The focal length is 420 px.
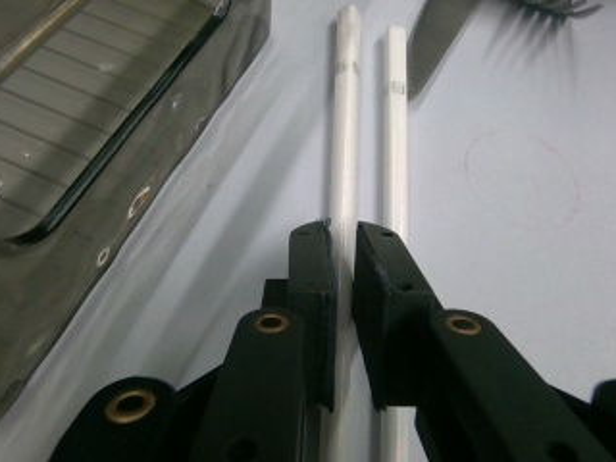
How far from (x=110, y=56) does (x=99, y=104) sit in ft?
0.070

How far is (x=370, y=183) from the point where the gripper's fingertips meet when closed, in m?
0.024

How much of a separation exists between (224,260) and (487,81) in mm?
117

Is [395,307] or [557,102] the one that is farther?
[557,102]

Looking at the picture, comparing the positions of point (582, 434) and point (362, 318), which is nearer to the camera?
point (582, 434)

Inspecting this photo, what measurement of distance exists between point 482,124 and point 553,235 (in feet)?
0.147

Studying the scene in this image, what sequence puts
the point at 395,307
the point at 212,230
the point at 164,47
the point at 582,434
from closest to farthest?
the point at 582,434, the point at 395,307, the point at 212,230, the point at 164,47

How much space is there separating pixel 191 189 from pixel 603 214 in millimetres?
129

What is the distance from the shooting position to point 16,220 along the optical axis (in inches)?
4.40

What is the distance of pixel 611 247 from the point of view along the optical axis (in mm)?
128

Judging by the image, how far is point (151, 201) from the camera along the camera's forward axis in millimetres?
115

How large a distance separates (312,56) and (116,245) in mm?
96

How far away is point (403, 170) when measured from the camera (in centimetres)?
13.1

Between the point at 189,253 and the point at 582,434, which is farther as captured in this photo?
the point at 189,253

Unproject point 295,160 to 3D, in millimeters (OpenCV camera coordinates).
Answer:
(-4, -22, 130)

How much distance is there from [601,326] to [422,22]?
12.5cm

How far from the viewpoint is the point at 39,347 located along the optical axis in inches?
3.59

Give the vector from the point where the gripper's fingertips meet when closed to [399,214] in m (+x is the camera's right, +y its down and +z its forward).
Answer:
(0.017, -0.011, 0.008)

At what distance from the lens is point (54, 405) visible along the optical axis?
3.69 inches

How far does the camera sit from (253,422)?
1.91 inches

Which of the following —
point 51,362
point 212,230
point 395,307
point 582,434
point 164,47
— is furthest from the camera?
point 164,47

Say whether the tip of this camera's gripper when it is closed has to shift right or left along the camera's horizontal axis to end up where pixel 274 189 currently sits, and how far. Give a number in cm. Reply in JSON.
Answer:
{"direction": "left", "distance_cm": 1.9}

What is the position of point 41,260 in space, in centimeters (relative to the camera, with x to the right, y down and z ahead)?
(-5.2, 0.6, 8.0)

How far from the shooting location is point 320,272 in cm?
7.9

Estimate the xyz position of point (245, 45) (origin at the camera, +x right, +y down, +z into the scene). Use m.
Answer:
(-0.020, -0.060, 0.134)

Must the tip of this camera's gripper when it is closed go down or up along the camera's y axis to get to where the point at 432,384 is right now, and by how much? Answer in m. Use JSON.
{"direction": "down", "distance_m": 0.017}

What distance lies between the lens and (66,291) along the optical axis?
92 millimetres
